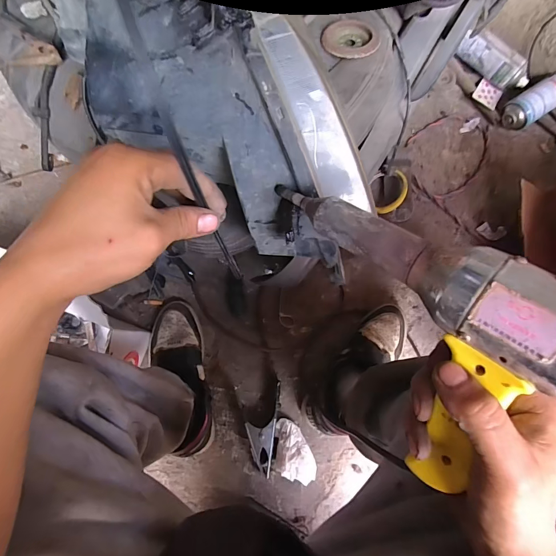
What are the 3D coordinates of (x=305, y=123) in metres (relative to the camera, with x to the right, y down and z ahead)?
(0.024, -0.135, 0.307)

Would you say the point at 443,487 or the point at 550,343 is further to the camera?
the point at 443,487

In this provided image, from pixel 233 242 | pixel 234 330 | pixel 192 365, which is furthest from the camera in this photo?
pixel 234 330

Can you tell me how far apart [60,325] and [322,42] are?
64.8 cm

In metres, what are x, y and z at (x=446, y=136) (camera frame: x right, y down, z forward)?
(0.373, -0.314, 0.781)

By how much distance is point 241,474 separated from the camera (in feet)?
2.135

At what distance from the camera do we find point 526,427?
0.665ft

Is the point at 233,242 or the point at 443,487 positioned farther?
the point at 233,242

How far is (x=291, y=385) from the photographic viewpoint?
68.1 centimetres

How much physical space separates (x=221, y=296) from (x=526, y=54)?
0.815 metres

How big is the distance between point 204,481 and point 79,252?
604mm

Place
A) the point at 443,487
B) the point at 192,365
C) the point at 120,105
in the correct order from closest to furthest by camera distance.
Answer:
1. the point at 443,487
2. the point at 120,105
3. the point at 192,365

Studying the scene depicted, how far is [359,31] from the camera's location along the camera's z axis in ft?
1.650

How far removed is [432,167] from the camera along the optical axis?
769 mm

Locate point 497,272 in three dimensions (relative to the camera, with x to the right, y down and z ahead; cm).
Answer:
(11.6, -0.3, 18.6)

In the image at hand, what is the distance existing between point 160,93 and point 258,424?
567 millimetres

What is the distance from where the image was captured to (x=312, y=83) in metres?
0.296

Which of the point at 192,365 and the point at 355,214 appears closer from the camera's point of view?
the point at 355,214

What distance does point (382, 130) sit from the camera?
524 millimetres

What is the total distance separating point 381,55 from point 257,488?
73.3cm

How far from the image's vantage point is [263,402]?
672mm

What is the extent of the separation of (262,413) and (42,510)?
45.3 cm

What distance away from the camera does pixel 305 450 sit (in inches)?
25.28
